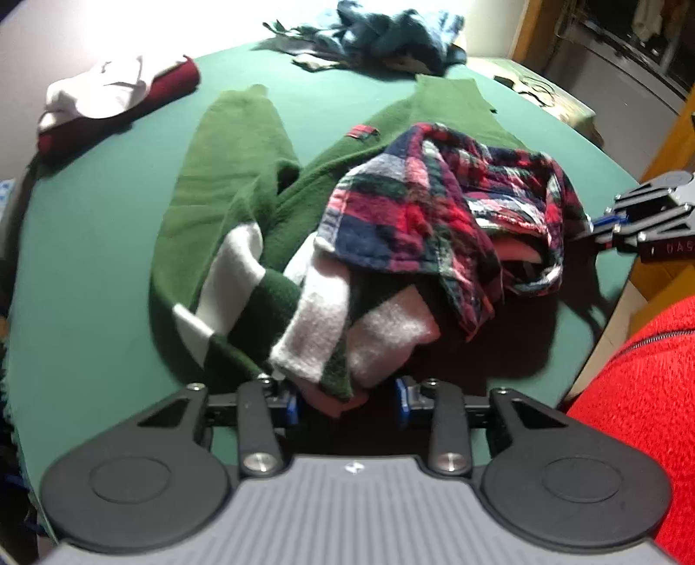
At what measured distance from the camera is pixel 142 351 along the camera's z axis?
18.4 cm

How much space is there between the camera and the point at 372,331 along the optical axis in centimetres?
14.0

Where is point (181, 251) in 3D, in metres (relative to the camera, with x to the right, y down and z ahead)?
(-0.131, -0.030, 0.219)

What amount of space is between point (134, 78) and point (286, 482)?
0.52 m

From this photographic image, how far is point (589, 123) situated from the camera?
0.84m

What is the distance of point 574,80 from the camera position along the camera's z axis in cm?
156.4

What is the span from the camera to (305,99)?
0.38 meters

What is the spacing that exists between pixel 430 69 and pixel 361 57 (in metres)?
0.11

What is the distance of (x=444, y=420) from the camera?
3.14 inches

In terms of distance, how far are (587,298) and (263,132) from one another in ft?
1.17

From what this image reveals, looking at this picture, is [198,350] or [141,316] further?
[141,316]

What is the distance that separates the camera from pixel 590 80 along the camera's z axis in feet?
4.83

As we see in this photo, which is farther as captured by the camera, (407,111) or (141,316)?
(407,111)

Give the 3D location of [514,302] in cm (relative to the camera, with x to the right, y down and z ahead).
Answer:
(11.5, 0.8, 22.4)

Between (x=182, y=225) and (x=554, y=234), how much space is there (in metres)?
0.27

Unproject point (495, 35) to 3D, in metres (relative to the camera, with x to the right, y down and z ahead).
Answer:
(0.527, -0.978, 0.882)

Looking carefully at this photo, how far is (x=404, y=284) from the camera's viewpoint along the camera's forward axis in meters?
0.14

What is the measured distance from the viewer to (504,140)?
0.32 meters

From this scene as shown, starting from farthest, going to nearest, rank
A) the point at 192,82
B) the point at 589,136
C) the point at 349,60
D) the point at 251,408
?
the point at 589,136
the point at 349,60
the point at 192,82
the point at 251,408

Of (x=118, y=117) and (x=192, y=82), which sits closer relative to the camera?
(x=118, y=117)

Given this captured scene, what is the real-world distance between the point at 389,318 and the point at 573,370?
16.1 cm

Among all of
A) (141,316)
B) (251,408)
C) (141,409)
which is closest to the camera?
(251,408)

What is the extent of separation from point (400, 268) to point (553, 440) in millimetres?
96
